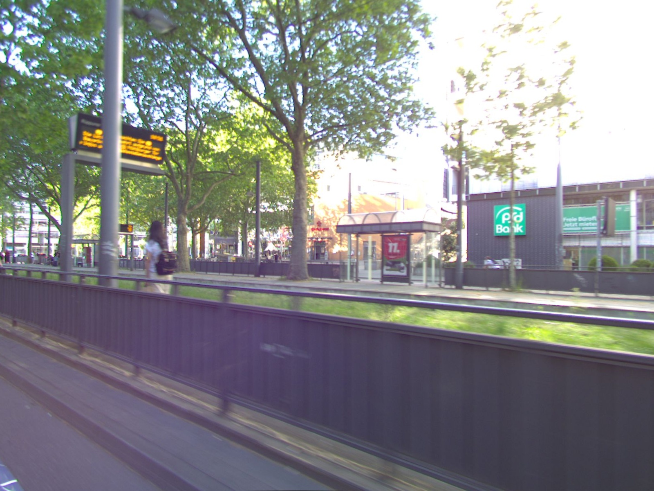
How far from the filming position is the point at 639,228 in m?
32.2

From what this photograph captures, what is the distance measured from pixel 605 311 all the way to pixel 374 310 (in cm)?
526

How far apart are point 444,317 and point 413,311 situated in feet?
2.85

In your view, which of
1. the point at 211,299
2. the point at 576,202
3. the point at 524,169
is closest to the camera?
the point at 211,299

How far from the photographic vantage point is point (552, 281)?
15014 mm

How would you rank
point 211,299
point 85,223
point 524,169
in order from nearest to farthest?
point 211,299, point 524,169, point 85,223

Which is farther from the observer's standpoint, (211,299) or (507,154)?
(507,154)

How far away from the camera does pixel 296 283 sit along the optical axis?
1769cm

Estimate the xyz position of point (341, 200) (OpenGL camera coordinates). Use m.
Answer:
(2.28, 7.32, -68.22)

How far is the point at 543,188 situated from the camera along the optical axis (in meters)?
35.0

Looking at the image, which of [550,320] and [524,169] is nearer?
[550,320]

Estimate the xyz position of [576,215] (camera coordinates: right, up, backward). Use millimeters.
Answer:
(20009, 2307, -34351)

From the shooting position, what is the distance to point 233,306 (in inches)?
467

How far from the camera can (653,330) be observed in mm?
8507

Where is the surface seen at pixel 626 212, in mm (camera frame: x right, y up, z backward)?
(22581, 2429, -32494)

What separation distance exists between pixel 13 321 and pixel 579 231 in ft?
123

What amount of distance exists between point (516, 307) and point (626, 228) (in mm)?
27886

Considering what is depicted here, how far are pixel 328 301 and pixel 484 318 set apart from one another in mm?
4805

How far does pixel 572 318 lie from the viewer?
9.94m

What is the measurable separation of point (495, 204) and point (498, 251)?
4043mm

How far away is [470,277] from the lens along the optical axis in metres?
16.7

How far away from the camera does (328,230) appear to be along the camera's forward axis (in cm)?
6822

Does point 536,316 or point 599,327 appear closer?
point 599,327
